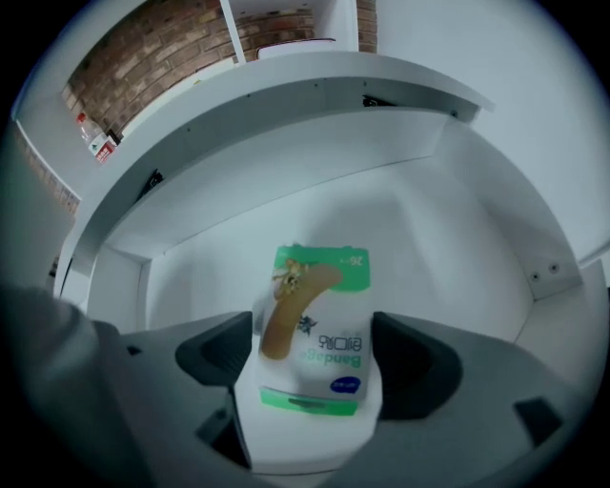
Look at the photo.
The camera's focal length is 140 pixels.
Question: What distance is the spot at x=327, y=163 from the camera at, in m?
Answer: I'd say 0.14 m.

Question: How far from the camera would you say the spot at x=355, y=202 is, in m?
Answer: 0.15 m.

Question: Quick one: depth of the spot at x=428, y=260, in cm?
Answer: 11 cm from the camera.

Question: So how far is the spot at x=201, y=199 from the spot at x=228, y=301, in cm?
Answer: Just about 11 cm.

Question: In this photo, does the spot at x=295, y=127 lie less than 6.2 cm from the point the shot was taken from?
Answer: no

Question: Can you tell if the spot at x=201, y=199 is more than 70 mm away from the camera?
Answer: yes

